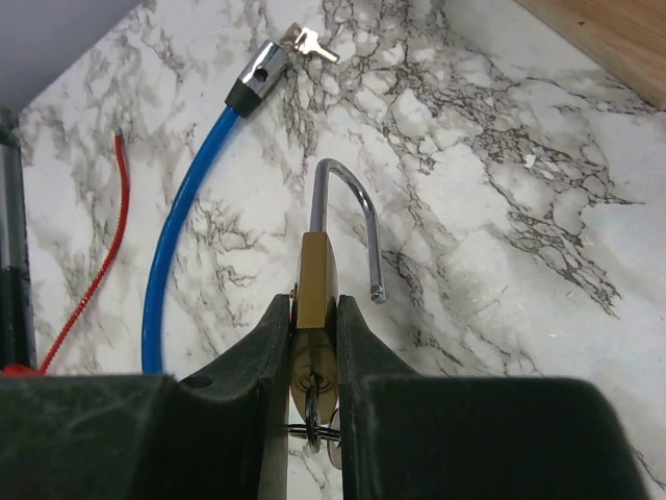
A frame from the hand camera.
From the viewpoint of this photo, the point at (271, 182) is 30 cm away.
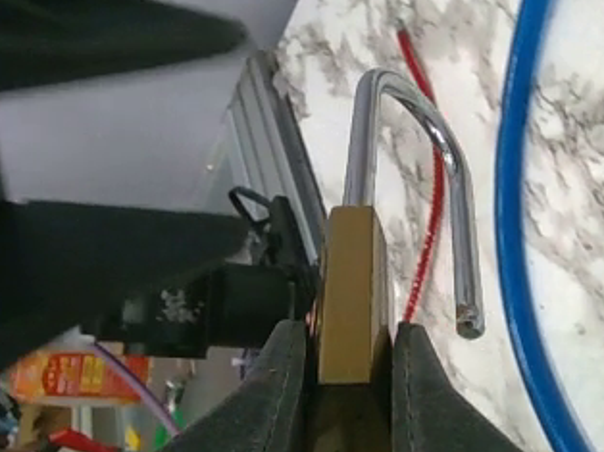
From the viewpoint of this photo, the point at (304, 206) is 59 cm away.
